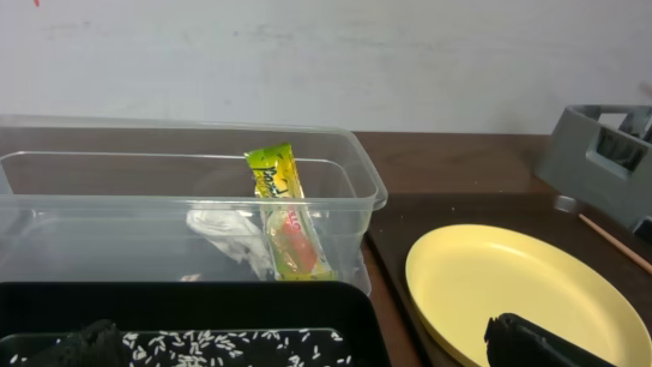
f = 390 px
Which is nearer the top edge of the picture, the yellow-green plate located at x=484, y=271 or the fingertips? the yellow-green plate located at x=484, y=271
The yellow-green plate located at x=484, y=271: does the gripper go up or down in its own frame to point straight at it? down
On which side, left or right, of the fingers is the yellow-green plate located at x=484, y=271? right
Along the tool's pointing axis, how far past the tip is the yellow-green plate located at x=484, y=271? 23 cm
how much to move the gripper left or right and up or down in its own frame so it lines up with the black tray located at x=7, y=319 left by 20 cm, down by 11 cm
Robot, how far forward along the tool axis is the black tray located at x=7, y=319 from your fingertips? 12 cm
